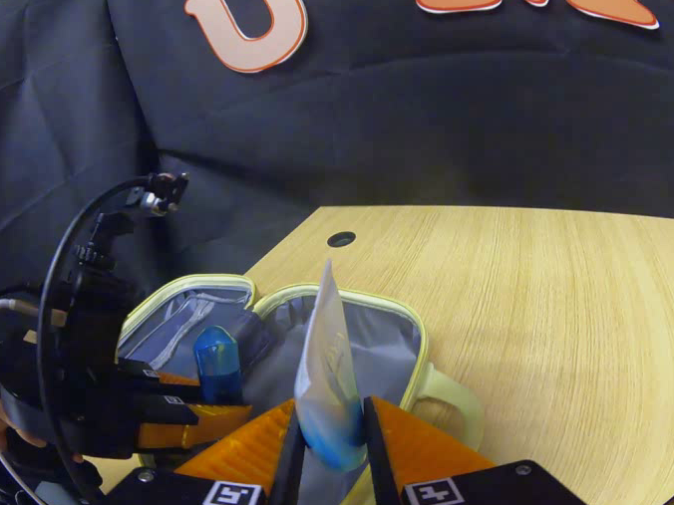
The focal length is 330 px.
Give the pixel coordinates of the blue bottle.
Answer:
(217, 363)

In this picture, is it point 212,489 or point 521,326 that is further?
point 521,326

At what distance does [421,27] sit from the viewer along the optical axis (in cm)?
32.1

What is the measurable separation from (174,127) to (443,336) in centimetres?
74.2

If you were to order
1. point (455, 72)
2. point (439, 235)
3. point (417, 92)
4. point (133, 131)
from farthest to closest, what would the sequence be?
point (133, 131) → point (439, 235) → point (417, 92) → point (455, 72)

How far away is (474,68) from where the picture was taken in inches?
13.36

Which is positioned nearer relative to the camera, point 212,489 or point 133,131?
point 212,489

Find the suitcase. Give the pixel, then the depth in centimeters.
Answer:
(385, 333), 32.9 centimeters

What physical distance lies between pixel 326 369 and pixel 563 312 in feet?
1.120

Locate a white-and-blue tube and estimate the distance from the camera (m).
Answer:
(325,373), 0.111 m

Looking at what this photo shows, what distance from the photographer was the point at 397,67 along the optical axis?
388 mm

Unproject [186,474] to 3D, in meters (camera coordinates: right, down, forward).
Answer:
(-0.046, 0.077, 0.067)

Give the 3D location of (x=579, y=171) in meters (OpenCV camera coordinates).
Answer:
(0.378, -0.146, 0.377)

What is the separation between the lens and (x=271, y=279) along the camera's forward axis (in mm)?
548

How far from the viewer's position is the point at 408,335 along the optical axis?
30.5 centimetres

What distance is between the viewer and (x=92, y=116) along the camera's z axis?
1.799 feet

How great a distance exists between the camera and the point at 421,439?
9.5 cm

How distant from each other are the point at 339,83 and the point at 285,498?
54.2 cm

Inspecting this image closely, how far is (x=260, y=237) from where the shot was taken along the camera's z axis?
31.21 inches

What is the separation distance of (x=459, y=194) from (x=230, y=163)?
0.485m
